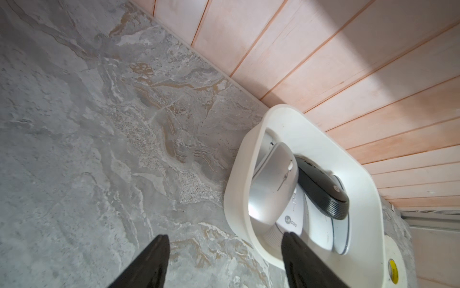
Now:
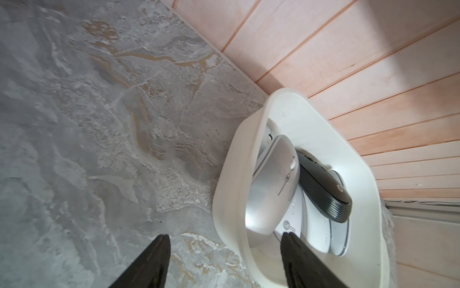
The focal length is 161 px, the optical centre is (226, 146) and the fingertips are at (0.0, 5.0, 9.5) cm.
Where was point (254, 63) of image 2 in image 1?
[257, 85]
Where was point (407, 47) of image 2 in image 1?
[386, 66]
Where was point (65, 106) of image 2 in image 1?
[118, 123]
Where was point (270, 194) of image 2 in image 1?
[270, 191]
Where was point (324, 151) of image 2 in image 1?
[324, 158]
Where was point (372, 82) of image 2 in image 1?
[362, 96]
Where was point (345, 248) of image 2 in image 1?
[346, 246]
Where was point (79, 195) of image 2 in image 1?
[126, 187]
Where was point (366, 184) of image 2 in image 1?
[366, 187]
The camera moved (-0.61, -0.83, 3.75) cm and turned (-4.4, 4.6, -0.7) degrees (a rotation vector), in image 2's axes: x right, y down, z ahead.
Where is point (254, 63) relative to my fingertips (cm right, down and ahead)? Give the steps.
Same point in image 1: (257, 85)
Lens distortion: small
Without the rotation = (257, 85) rotated by (4.4, -4.6, 0.7) degrees = (245, 72)
Parallax in x = 245 - 254 = -9 px, too small to triangulate
Depth: about 20.9 cm
Right of the camera: about 3.7 cm
Down from the camera: about -10.1 cm
Offset = (right, down, depth) - fingertips = (3.7, -10.1, 20.9) - (0.0, 5.0, 9.5) = (3.7, -15.1, 11.4) cm
Between the fingers? no
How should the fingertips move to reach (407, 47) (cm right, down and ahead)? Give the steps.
Same point in image 1: (386, 66)
Lens distortion: small
Without the rotation = (386, 66) rotated by (4.4, -4.6, 0.7) degrees = (369, 58)
Parallax in x = 369 - 407 = -38 px
Pixels from centre = 369 - 226 = 143 px
Depth = (focal length * move right - pixels from centre * move ahead) / parallax = (161 * (-0.61) - 143 * 3.75) / (-38) = (-98.21 - 536.25) / (-38) = -634.46 / (-38) = 16.7 cm
Right of the camera: about 18.8 cm
Down from the camera: about -9.6 cm
Offset = (right, down, depth) - fingertips = (18.8, -9.6, 16.7) - (0.0, 5.0, 9.5) = (18.8, -14.6, 7.2) cm
Between the fingers? no
